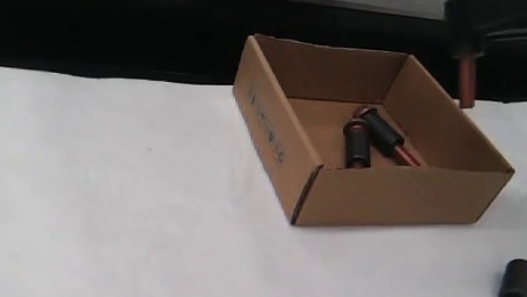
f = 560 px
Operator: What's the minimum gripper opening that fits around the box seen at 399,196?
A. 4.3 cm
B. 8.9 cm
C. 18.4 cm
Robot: C.
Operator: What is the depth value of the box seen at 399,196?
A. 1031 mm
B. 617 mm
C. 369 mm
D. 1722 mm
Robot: C.
